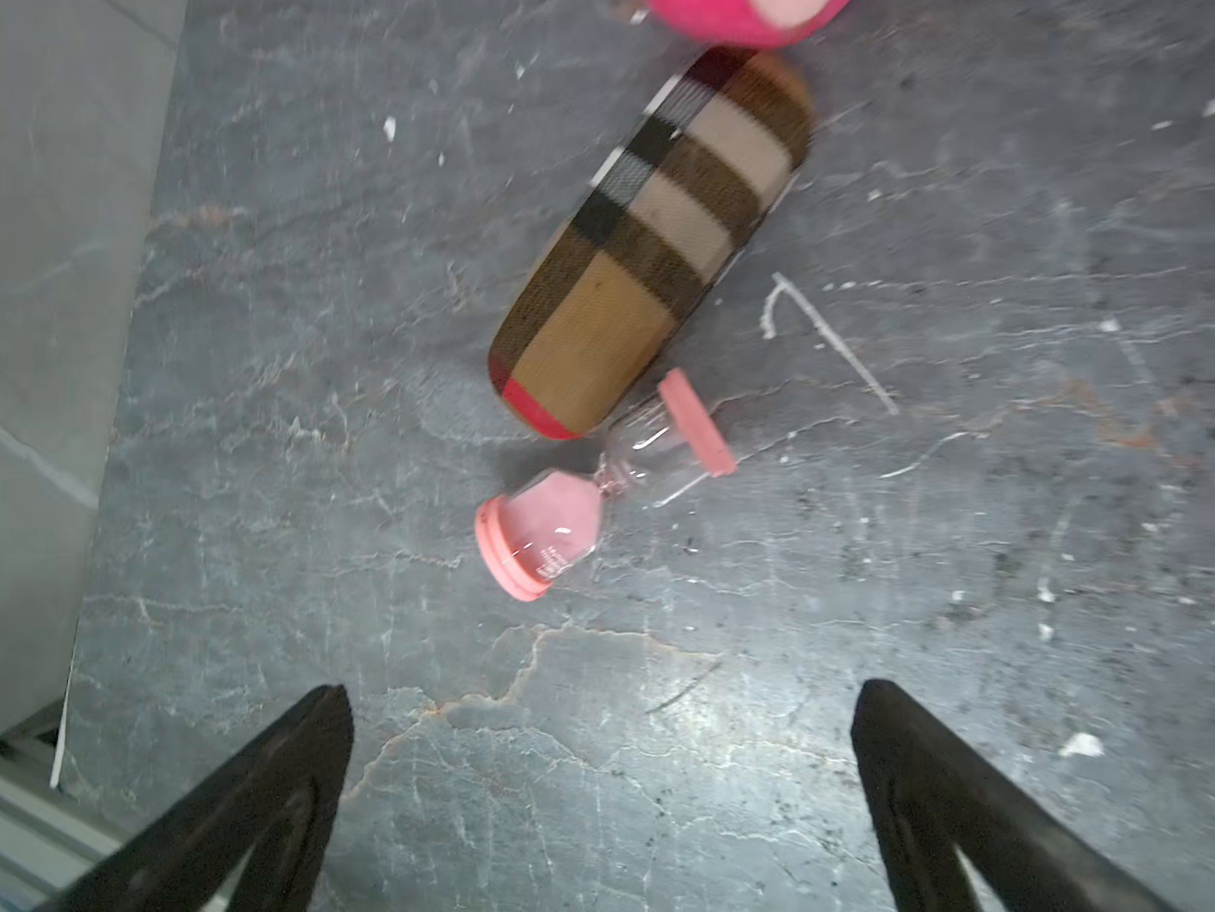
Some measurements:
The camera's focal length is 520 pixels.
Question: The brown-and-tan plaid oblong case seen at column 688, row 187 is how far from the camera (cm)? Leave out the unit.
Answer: 18.8

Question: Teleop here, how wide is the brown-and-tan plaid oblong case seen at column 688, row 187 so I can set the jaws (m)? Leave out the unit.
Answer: 0.058

